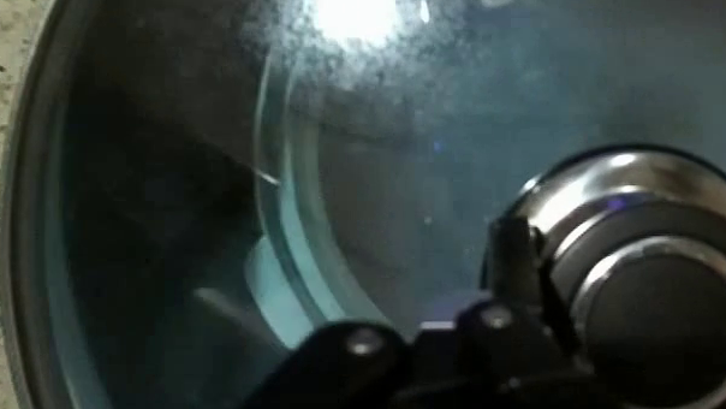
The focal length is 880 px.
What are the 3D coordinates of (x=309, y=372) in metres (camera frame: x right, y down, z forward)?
(-0.006, 0.021, 0.114)

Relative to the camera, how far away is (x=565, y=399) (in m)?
0.10

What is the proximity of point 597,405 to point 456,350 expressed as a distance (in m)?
0.03

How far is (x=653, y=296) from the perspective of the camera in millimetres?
148

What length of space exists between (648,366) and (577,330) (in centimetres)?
1.4

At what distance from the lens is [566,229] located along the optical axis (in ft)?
0.51

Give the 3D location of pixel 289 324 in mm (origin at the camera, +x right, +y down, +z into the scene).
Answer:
(-21, 36, 273)

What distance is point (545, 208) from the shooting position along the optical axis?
0.534 ft

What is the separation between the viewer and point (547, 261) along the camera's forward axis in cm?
15.3

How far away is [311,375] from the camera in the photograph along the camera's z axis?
0.370 feet

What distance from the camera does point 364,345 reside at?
0.387 feet

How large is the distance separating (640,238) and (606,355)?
0.02m

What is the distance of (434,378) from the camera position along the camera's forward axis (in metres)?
0.12

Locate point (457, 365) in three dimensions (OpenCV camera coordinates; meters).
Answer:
(0.013, 0.022, 0.121)

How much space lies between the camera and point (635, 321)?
0.15 m
